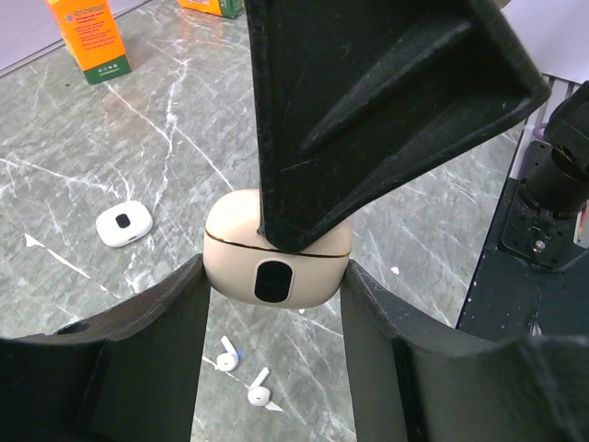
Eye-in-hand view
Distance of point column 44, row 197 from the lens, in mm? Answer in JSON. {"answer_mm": 413}
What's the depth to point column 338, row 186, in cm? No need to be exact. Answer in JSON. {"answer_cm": 10}
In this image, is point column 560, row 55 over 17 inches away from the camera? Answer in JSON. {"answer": true}
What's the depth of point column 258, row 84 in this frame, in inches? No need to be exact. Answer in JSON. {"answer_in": 3}
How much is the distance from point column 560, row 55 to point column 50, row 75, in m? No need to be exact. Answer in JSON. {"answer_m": 0.80}
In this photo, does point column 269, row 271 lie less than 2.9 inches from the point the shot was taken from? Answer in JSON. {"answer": false}
